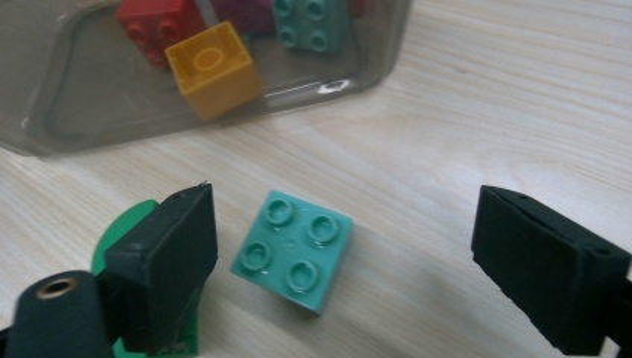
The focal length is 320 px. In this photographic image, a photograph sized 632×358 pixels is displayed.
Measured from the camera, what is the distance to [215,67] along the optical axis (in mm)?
132

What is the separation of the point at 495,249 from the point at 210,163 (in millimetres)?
117

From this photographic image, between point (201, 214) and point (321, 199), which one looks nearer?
point (201, 214)

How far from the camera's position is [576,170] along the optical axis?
0.13 metres

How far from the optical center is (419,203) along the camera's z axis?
128 millimetres

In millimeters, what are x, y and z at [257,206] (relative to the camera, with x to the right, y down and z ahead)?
(-24, 11, 135)

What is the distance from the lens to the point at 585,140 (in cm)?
13.2

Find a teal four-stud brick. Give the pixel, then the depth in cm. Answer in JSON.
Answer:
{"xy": [294, 249], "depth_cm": 10.6}

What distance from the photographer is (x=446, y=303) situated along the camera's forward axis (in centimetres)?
11.0

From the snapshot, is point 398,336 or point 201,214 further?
point 398,336

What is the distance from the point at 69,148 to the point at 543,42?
0.24 m

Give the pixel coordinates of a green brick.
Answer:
(122, 230)

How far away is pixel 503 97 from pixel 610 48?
60mm

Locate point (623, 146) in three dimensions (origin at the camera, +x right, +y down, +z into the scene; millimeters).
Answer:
(124, -13, 129)

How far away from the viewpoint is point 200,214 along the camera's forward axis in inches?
3.30

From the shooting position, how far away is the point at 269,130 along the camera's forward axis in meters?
0.15

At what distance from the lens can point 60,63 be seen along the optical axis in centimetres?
19.1

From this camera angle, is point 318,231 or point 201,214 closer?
point 201,214

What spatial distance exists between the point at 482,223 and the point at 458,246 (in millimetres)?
33
